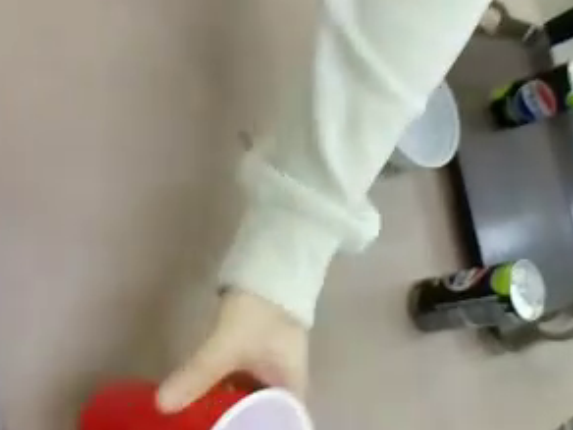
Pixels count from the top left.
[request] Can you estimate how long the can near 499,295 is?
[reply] 14.4 cm.
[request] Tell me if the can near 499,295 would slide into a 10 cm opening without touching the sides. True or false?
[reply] True.
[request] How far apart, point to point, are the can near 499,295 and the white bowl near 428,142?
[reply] 18.7 cm.
